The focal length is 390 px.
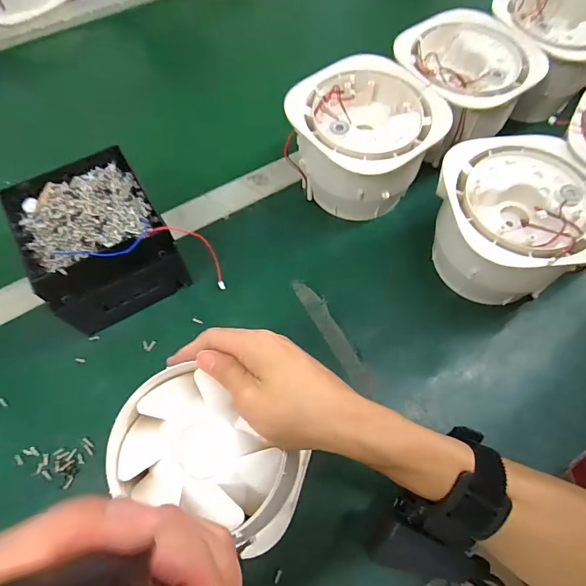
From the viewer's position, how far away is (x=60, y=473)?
0.332m

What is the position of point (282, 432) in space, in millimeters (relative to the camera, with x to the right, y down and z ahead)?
(-6, 81, 224)

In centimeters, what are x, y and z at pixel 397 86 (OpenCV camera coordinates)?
(10.9, -21.2, 41.6)

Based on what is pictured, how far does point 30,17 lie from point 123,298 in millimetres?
547

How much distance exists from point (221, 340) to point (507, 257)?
9.04 inches

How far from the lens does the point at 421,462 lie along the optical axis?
21.4cm

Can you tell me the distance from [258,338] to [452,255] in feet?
0.728

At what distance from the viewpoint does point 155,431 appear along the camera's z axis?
0.277 metres

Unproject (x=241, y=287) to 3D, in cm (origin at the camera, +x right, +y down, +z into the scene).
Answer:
(-5.2, -0.5, 40.9)

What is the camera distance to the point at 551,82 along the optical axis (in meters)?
0.469

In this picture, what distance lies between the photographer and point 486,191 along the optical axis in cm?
35.0

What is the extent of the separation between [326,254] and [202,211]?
14.7 centimetres

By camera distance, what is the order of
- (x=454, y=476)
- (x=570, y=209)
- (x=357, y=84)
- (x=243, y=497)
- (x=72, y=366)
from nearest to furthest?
(x=454, y=476) < (x=243, y=497) < (x=570, y=209) < (x=72, y=366) < (x=357, y=84)

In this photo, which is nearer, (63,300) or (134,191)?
(63,300)

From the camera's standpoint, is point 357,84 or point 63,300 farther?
point 357,84

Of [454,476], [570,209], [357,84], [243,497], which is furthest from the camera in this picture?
[357,84]

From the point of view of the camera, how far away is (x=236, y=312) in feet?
1.305

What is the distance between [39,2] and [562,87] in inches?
29.73

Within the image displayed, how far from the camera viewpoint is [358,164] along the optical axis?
367 millimetres

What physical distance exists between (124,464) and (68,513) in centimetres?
18.1

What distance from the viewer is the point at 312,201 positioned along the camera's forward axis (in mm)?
459

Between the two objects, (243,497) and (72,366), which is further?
(72,366)

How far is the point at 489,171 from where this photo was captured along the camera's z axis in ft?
1.166
